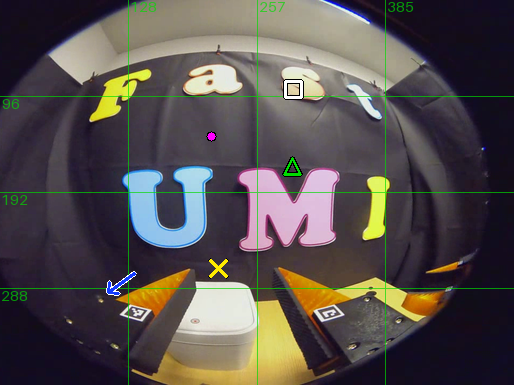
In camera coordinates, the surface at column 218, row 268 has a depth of 559 millimetres.
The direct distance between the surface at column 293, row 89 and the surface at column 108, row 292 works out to 1434 millimetres.
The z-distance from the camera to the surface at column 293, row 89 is 622 millimetres.
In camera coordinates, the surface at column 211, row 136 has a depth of 567 millimetres.
